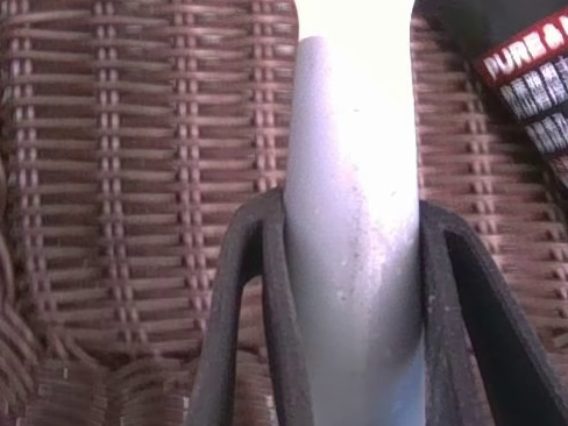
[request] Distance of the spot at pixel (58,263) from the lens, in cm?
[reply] I'd estimate 19.4 centimeters.
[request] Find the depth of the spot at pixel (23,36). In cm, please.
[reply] Roughly 19.3 centimeters from the viewpoint.
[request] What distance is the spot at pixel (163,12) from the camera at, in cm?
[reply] It's about 20.1 centimeters away.
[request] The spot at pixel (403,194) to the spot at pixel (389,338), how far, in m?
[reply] Around 0.029 meters, point to point.
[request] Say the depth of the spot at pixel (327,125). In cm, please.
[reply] The spot at pixel (327,125) sits about 14.8 centimeters away.
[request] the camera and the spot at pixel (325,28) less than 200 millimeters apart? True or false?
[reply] True
